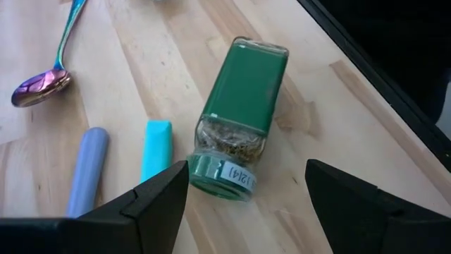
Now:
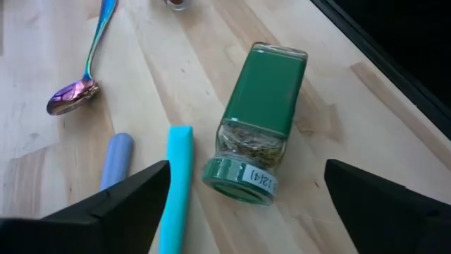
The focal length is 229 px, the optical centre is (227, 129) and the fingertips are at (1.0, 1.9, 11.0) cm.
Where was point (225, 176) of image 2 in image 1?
[204, 173]
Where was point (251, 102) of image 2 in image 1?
[232, 98]
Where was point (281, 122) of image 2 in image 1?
[261, 119]
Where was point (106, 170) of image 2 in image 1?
[80, 166]
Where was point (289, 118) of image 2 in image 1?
[269, 115]
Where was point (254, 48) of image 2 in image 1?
[235, 43]
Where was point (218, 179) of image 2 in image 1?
[197, 176]
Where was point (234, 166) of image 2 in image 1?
[214, 163]
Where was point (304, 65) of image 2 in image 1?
[286, 62]
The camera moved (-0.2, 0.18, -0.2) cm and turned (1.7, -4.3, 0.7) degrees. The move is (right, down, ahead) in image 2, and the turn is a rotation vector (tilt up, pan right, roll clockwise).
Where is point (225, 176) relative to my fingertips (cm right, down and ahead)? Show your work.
Match in image 1: (204, 173)
Lens distortion: small
Without the rotation = (204, 173) rotated by (-1.7, 4.3, -0.7) degrees = (222, 180)
Parallax in y = 180 − 176 = 4 px, too small to triangulate
Depth ≈ 12.4 cm
Right of the camera = (x − centre x) × depth ÷ focal length = (225 − 227) × 12.4 ÷ 229 = -0.1 cm
Down from the camera = (y − centre y) × depth ÷ focal length = (176 − 129) × 12.4 ÷ 229 = 2.5 cm
From the fingertips = (right, down, depth) − fingertips = (-0.1, 2.5, 12.4) − (1.0, 1.9, 11.0) = (-1.1, 0.6, 1.4) cm
Is that point where the fingertips would close? maybe
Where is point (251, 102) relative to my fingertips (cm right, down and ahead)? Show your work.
Match in image 1: (232, 98)
Lens distortion: small
Without the rotation = (232, 98) rotated by (-1.7, 4.3, -0.7) degrees = (249, 105)
Parallax in y = 105 − 102 = 3 px, too small to triangulate
Depth ≈ 14.4 cm
Right of the camera = (x − centre x) × depth ÷ focal length = (251 − 227) × 14.4 ÷ 229 = 1.5 cm
Down from the camera = (y − centre y) × depth ÷ focal length = (102 − 129) × 14.4 ÷ 229 = -1.7 cm
From the fingertips = (right, down, depth) − fingertips = (1.5, -1.7, 14.4) − (1.0, 1.9, 11.0) = (0.5, -3.6, 3.4) cm
Is that point where the fingertips would close? no
